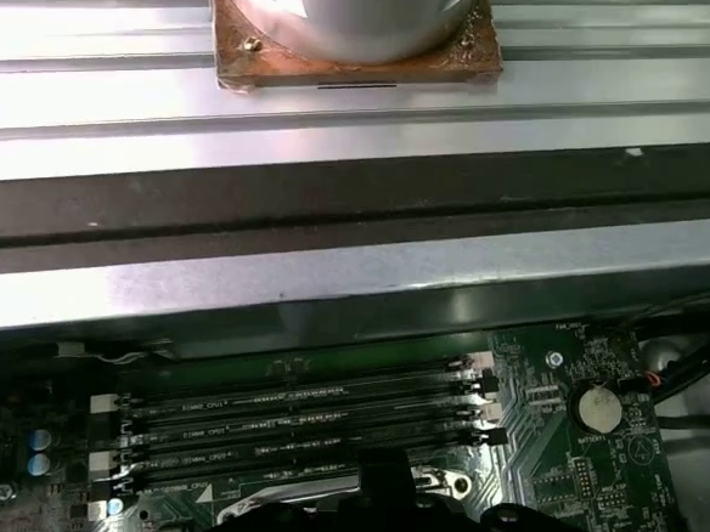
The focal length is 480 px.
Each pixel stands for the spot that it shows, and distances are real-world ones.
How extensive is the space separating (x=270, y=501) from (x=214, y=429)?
0.04 m

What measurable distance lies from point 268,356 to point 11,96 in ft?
0.63

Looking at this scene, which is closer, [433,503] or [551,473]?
[433,503]

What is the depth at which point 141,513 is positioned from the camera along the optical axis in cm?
18.1

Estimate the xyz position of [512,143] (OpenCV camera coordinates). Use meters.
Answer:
(0.088, -0.068, 0.271)

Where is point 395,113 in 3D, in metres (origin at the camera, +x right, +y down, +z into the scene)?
(0.022, -0.084, 0.268)

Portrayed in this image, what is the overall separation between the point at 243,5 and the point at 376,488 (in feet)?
0.81

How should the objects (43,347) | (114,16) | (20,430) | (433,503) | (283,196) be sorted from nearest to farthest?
(283,196) < (433,503) < (43,347) < (20,430) < (114,16)

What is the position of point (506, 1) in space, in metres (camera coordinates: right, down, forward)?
(0.093, -0.162, 0.297)

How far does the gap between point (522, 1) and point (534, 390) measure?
236mm

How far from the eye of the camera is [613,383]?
217mm

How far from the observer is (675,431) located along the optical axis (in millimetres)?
231

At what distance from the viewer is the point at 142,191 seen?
6.1 cm

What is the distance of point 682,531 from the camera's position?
0.20 meters

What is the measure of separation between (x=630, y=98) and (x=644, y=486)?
21.6 cm

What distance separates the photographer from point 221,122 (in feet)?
0.84

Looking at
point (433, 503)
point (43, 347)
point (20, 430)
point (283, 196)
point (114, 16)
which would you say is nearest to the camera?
point (283, 196)

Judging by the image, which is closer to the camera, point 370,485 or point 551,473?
point 370,485

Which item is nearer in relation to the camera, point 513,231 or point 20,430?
point 513,231

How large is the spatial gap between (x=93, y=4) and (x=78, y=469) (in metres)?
0.24

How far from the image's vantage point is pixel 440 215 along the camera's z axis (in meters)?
0.07

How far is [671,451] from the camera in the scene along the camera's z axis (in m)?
0.23

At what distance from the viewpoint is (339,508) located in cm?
10.9
